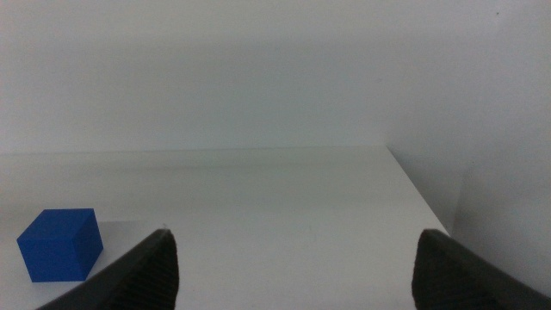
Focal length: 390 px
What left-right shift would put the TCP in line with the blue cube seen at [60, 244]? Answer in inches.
Left 8 in

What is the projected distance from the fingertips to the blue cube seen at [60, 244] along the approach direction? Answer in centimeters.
About 20 cm

